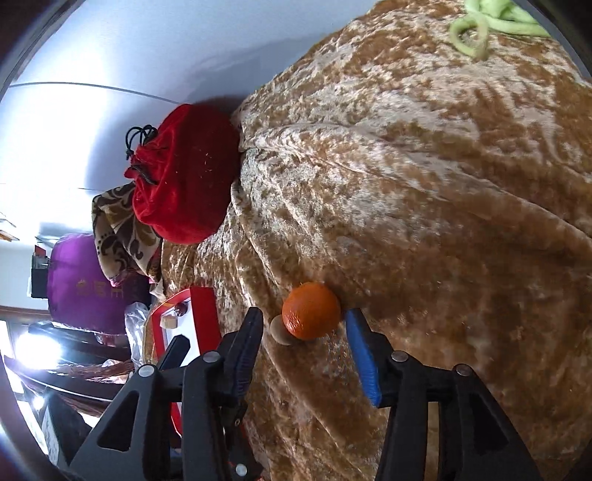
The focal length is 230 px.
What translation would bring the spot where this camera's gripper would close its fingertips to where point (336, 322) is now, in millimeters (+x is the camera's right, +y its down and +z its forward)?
(20, 4, 1)

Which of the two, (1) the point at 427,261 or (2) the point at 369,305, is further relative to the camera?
(2) the point at 369,305

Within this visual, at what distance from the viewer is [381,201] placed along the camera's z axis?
0.379 feet

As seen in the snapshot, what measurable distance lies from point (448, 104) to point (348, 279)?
0.117m

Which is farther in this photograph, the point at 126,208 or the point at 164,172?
the point at 126,208

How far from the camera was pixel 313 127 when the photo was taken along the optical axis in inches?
5.14

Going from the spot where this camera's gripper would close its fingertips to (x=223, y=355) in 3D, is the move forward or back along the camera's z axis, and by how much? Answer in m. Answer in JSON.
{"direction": "back", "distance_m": 0.049}

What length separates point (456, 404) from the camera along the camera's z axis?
0.049 m

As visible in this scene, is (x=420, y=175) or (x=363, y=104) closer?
(x=420, y=175)

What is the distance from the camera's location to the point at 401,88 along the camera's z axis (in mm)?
99

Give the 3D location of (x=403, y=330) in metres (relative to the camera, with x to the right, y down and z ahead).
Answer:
(0.053, 0.040, 0.108)

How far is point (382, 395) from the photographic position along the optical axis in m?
0.061

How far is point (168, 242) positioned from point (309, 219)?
0.913ft

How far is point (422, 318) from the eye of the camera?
100mm

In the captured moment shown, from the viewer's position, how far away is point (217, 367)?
7.2 centimetres

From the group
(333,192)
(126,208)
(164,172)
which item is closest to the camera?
(333,192)

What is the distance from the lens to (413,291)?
4.08 inches

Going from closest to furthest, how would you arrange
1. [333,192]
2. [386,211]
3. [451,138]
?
[451,138] < [386,211] < [333,192]

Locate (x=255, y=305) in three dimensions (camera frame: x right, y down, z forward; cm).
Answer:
(-3.8, 4.1, 17.6)

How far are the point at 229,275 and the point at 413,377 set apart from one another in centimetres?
18.6

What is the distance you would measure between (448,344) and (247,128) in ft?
0.789

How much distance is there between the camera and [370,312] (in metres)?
0.121

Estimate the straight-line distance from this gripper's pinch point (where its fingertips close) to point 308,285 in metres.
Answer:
0.019

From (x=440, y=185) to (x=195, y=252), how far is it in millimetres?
293

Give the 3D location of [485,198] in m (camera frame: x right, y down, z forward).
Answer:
(0.072, -0.022, 0.066)

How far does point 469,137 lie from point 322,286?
0.380 ft

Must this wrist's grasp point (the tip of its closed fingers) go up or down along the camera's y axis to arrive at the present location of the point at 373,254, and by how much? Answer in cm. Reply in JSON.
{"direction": "up", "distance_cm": 3.6}
